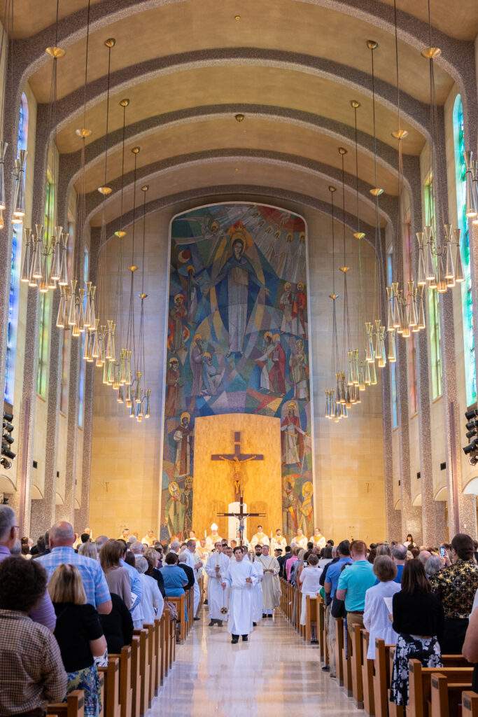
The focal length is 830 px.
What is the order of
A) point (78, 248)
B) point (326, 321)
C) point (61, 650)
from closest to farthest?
point (61, 650)
point (78, 248)
point (326, 321)

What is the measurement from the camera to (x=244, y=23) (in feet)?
63.2

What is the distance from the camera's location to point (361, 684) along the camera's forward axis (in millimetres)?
8539

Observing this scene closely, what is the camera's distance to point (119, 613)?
6520 millimetres

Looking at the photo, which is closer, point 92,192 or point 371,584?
point 371,584

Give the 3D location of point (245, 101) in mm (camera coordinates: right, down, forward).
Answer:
(175, -7130, 23094)

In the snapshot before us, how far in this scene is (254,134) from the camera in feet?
81.9

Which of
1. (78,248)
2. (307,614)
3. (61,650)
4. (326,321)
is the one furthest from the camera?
(326,321)

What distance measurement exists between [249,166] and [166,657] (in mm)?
19371

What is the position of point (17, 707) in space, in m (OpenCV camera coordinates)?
(-0.91, 1.43, 3.41)

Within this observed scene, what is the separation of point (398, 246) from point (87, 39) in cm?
1137

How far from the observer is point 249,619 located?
13938 mm

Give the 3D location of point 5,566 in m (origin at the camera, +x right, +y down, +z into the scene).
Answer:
(-1.00, 0.89, 3.55)

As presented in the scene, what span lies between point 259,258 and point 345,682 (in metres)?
20.5

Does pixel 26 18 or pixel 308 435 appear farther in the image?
pixel 308 435

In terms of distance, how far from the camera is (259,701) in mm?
8727

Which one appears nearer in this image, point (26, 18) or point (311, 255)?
point (26, 18)

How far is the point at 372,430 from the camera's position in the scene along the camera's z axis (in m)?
27.5

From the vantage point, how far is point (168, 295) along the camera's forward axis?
28.2 m

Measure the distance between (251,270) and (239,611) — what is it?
648 inches

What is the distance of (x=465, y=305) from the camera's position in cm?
1817

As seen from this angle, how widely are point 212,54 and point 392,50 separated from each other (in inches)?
170

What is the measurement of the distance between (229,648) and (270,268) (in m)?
17.5
